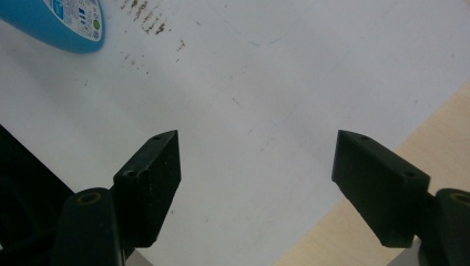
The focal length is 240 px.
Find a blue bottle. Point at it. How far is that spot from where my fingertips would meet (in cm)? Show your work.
Where the fingertips would meet: pixel (253, 146), depth: about 11.2 cm
Blue bottle: pixel (64, 22), depth: about 23.6 cm
Ahead = object depth - fingertip depth = 23.6 - 11.2 = 12.4 cm
Right of the fingertips: about -17.7 cm
Down from the fingertips: about -11.5 cm
Distance = sqrt(ahead^2 + right^2 + down^2) = sqrt(12.4^2 + (-17.7)^2 + (-11.5)^2) = 24.5 cm
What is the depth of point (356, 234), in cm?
30.1
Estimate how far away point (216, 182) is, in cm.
30.8
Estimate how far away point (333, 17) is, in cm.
28.2
